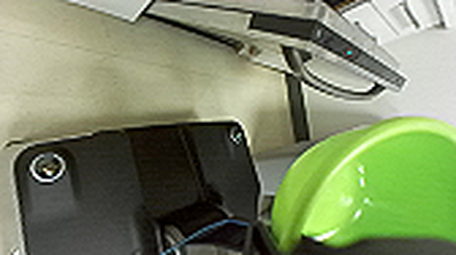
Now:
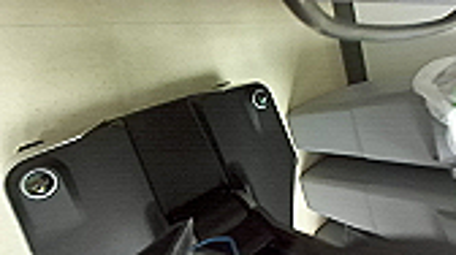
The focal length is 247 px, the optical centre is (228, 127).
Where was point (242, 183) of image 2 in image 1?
[220, 199]
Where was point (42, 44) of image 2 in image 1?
[50, 58]
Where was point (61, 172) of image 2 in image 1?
[68, 161]
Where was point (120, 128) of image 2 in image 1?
[126, 134]
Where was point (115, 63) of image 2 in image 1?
[111, 88]
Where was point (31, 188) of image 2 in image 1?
[40, 169]
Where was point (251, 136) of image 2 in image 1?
[227, 163]
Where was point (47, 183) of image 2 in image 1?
[56, 167]
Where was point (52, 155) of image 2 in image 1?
[63, 146]
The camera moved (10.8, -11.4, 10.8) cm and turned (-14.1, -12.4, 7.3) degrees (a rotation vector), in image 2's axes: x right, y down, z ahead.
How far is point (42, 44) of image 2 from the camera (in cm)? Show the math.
In image 1: (50, 58)
Lens distortion: small
Corrected for the turn = (50, 58) rotated by (14.1, 12.4, -7.3) degrees = (100, 20)
Parallax in x = 100 − 42 = 58 px
Pixels from centre = 100 − 228 = -128 px
Depth = (focal length × move right − pixels from centre × move ahead) ÷ parallax = (247 × 10.8 − (-128) × 10.8) ÷ 58 = (2667.6 − (-1382.4)) ÷ 58 = 4050 ÷ 58 = 69.8 cm
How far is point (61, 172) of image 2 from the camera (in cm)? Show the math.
In image 1: (68, 161)
Lens distortion: small
Corrected for the turn = (68, 161) rotated by (14.1, 12.4, -7.3) degrees = (138, 114)
Parallax in x = 138 − 61 = 77 px
Pixels from centre = 138 − 228 = -90 px
Depth = (focal length × move right − pixels from centre × move ahead) ÷ parallax = (247 × 10.8 − (-90) × 10.8) ÷ 77 = (2667.6 − (-972)) ÷ 77 = 3639.6 ÷ 77 = 47.3 cm
